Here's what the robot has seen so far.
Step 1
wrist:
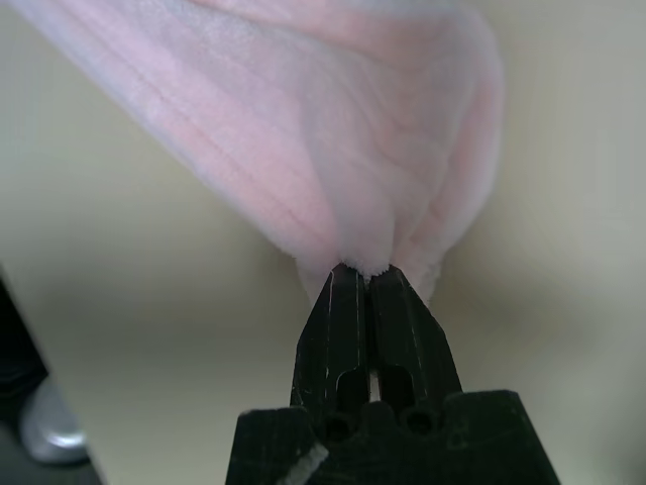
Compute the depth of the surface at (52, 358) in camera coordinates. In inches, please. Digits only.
7.7
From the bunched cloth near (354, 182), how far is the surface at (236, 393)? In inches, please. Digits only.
4.0
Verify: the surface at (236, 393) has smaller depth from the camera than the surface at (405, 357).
No
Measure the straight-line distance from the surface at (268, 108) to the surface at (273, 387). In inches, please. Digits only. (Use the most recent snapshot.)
4.4
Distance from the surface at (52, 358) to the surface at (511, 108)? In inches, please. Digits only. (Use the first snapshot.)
9.3
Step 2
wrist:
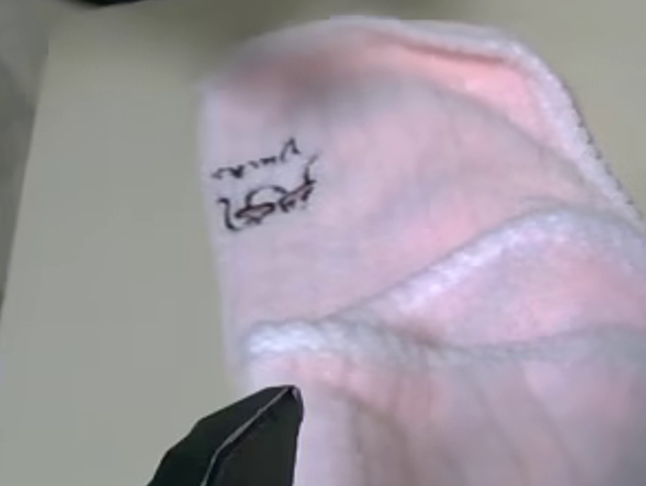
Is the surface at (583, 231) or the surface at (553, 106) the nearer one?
surface at (583, 231)
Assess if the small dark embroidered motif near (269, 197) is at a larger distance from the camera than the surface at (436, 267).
Yes
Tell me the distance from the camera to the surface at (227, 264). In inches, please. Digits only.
10.5
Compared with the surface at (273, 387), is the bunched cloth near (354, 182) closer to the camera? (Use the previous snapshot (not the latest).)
Yes
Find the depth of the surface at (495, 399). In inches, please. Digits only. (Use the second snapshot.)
7.9
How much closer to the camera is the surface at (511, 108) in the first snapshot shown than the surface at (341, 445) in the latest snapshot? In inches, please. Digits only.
2.2
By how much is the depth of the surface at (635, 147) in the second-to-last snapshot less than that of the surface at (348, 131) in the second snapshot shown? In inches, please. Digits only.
6.1
